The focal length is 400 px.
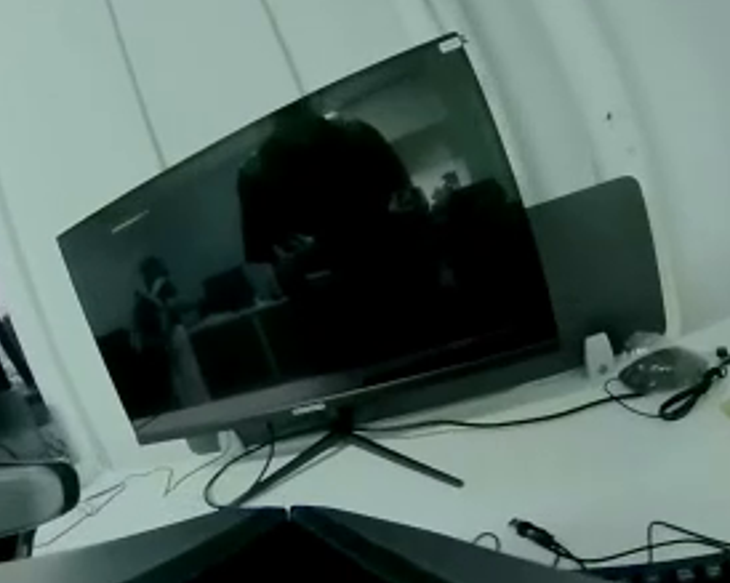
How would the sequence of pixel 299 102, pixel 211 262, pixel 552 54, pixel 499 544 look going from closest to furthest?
pixel 499 544
pixel 299 102
pixel 211 262
pixel 552 54

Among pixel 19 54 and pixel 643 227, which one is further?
pixel 19 54

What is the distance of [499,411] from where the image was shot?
0.55m

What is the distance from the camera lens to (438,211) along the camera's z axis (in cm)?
44.4

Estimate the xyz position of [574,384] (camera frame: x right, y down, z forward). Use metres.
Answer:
(0.300, 0.128, 0.554)

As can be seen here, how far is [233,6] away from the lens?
65.2cm

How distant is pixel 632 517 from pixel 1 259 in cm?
126.4

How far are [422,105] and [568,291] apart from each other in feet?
1.05

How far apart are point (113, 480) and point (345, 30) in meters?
0.99

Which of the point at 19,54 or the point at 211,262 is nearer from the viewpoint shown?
the point at 211,262

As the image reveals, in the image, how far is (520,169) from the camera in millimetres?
610

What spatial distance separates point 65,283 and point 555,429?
994mm

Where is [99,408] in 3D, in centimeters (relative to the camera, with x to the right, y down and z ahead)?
(-63.1, 28.4, 81.4)

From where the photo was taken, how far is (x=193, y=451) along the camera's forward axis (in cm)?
67.8

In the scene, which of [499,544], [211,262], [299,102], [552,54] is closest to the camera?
[499,544]

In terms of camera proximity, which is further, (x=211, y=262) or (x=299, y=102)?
(x=211, y=262)

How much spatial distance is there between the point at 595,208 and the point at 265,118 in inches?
17.36

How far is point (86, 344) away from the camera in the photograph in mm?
793

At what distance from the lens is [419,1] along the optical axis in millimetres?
543

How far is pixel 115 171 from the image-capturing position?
72.5 centimetres

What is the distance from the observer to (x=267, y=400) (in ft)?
1.69

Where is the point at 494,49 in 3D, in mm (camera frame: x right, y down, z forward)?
(223, -396, 619)

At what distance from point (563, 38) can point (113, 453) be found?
4.071 feet
